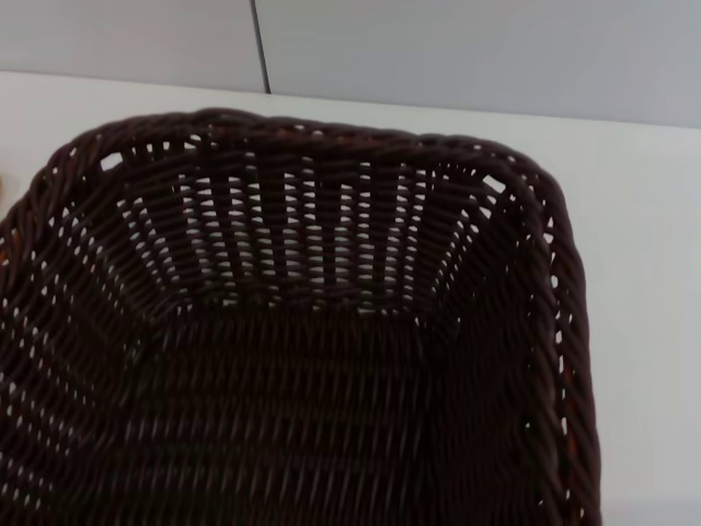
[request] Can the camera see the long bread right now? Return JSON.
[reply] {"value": false}
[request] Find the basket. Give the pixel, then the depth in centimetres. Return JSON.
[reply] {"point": [297, 363], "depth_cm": 34}
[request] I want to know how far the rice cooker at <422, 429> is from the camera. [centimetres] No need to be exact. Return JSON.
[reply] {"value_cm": null}
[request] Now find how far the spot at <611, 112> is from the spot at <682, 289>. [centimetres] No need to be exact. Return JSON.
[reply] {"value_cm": 14}
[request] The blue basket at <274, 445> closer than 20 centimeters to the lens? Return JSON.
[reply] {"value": null}
